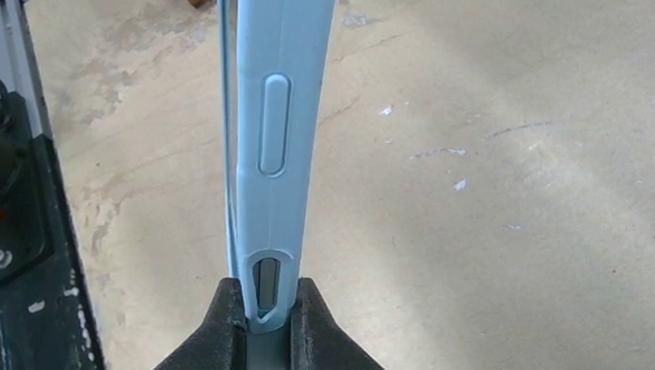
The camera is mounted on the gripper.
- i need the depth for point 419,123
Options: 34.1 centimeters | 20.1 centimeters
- 34.1 centimeters
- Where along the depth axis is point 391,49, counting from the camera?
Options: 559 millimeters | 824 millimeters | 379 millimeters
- 379 millimeters
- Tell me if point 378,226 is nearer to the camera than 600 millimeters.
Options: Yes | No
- Yes
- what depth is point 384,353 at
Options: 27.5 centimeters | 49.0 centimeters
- 27.5 centimeters
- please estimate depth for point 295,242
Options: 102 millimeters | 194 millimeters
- 102 millimeters
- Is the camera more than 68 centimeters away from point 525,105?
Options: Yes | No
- No
